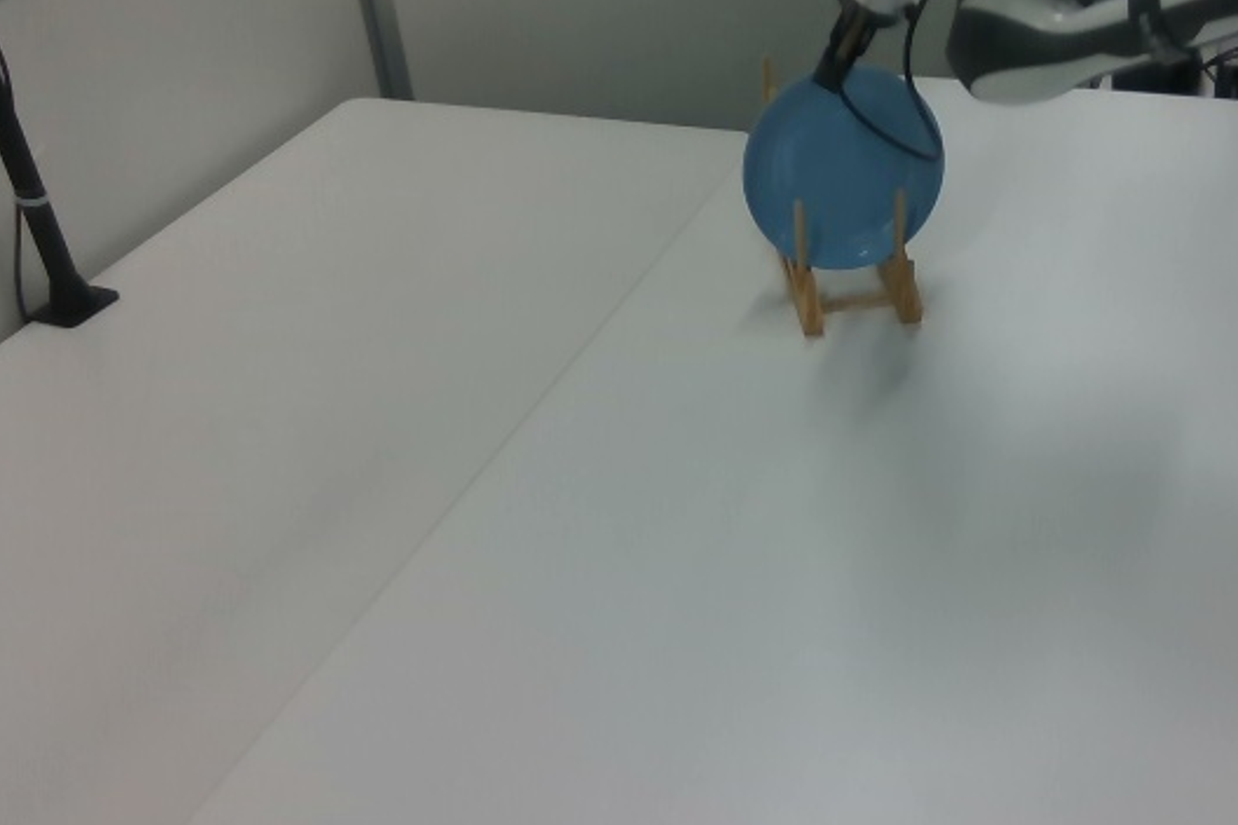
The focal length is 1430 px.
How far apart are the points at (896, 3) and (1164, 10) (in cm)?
23.6
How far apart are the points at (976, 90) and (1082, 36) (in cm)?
9.1
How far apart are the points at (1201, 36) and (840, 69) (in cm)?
34.9
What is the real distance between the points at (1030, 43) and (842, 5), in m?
0.235
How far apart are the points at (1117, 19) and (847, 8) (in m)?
0.281
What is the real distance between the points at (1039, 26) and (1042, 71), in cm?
3.1
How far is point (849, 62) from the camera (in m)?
1.223
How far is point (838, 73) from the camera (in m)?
1.242
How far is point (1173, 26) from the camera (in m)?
0.961
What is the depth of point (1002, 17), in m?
1.021
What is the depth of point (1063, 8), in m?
1.019
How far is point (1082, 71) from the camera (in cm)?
102.1
